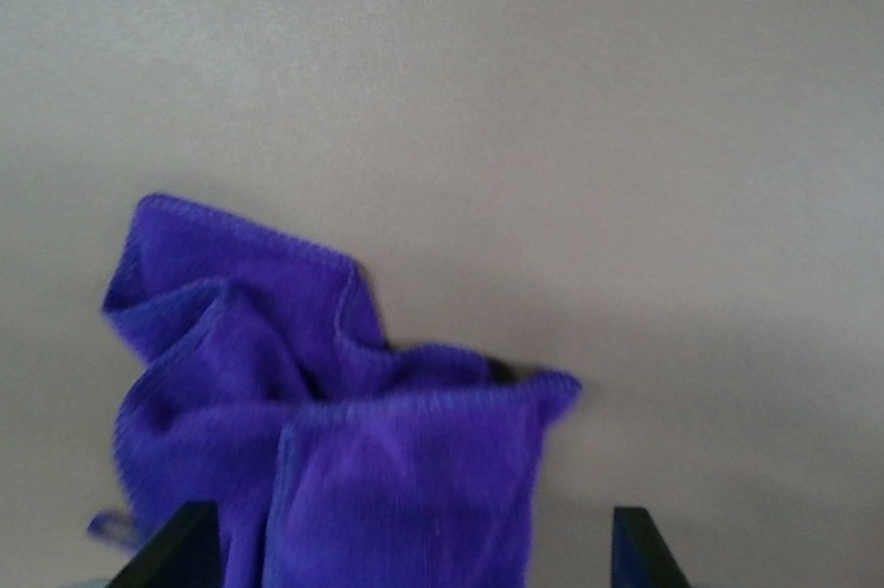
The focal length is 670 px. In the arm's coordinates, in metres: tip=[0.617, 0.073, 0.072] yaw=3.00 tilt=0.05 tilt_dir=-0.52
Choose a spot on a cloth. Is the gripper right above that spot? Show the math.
Cloth: at (367, 471)
Where the gripper would land: (434, 462)
Gap right in the picture ≈ -0.020 m
Gap up in the picture ≈ -0.002 m
Picture right, in the arm's axes = (cos(yaw), sin(yaw)) = (cos(3.00), sin(3.00)) = (-0.990, 0.141)
Picture up, in the arm's axes = (-sin(yaw), cos(yaw)) = (-0.141, -0.990)
Move = gap right · picture right + gap up · picture up = -0.020 · (-0.990, 0.141) + (-0.002) · (-0.141, -0.990) = (0.020, -0.001) m
New position = tip + move = (0.617, 0.073) + (0.020, -0.001) = (0.637, 0.072) m
Length of the move = √(0.020² + (-0.001)²) = 0.02002 m
Lined up (within 0.02 m)? 0.02002 ≥ 0.02, so no
